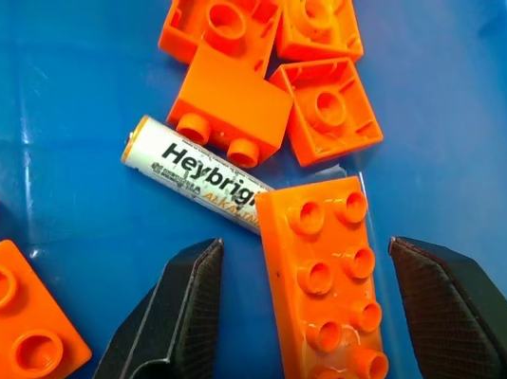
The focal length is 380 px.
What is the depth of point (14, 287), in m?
0.075
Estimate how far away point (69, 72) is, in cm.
10.3
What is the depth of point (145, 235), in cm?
10.1
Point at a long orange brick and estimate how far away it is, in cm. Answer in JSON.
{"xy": [326, 298], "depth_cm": 10.0}
